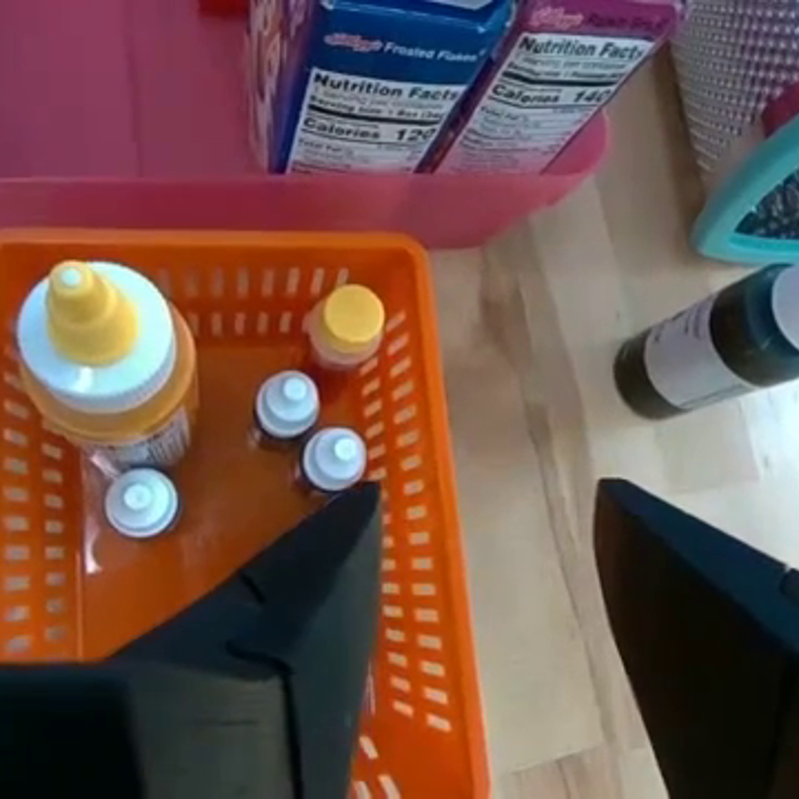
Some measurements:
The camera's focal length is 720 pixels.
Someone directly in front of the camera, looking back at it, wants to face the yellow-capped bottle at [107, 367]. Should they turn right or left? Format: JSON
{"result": "right"}
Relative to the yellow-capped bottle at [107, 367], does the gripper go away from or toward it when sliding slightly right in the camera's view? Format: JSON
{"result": "away from"}
